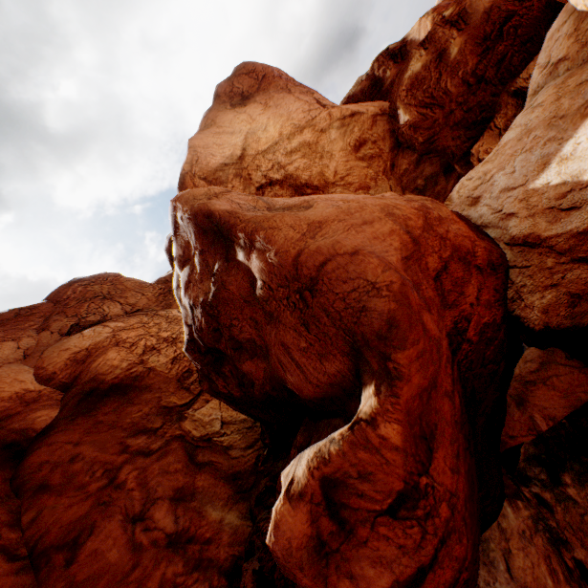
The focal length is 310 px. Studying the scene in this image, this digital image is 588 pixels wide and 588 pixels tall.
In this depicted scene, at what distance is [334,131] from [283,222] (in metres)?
16.9

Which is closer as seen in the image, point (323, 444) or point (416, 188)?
point (323, 444)

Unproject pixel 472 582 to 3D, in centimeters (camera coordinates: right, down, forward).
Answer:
(393, 633, 674)

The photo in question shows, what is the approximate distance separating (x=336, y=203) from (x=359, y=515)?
6230 mm

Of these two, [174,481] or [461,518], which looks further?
[174,481]

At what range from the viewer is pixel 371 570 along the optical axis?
5075mm

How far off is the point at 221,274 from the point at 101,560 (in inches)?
396

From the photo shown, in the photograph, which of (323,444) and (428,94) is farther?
(428,94)

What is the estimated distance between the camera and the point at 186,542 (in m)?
10.3

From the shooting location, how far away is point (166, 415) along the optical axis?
43.7 ft

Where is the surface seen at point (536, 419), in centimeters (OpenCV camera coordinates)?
(788, 405, 990)

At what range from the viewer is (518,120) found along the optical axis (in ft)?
30.7

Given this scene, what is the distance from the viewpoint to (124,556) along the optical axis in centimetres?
983

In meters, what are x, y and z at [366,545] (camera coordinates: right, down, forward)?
(1.20, 4.16, 5.09)

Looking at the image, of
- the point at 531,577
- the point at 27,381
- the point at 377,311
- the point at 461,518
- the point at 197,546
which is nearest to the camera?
the point at 377,311

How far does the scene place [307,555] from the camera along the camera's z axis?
194 inches

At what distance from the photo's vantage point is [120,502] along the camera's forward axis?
34.8 ft

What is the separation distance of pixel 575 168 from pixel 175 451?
15880mm

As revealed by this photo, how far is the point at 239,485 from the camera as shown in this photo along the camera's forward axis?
12.4 metres

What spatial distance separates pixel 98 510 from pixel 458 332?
1260 centimetres

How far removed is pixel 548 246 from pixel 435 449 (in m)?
6.97

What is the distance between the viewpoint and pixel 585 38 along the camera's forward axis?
7932 mm

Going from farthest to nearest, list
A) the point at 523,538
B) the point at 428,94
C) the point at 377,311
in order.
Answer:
the point at 428,94 > the point at 523,538 > the point at 377,311
